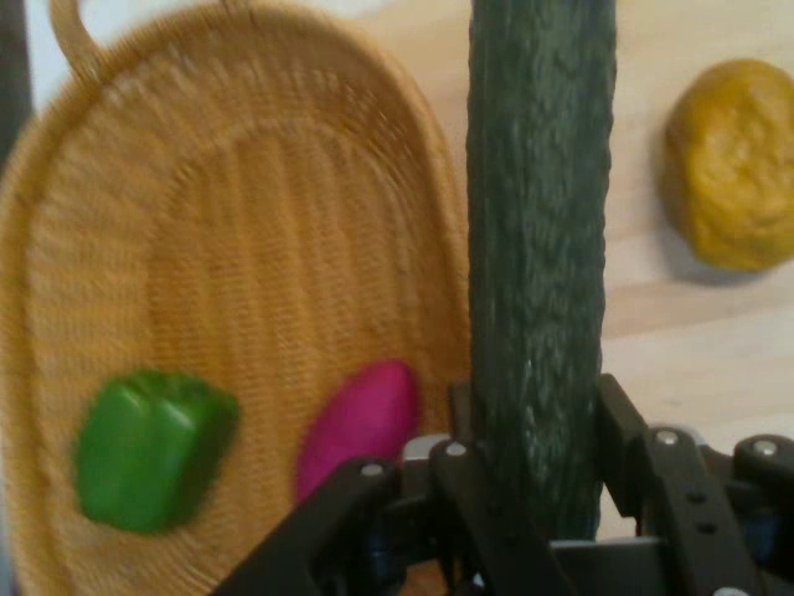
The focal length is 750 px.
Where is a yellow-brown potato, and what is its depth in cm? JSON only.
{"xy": [733, 163], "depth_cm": 31.3}
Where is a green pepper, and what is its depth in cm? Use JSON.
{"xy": [153, 448], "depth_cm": 35.7}
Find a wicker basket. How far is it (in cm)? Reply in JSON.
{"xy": [248, 200], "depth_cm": 42.3}
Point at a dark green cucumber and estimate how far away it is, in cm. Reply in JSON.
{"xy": [542, 236], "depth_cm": 15.2}
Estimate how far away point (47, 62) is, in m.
0.50
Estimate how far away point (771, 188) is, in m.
0.31
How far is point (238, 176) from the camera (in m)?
0.43
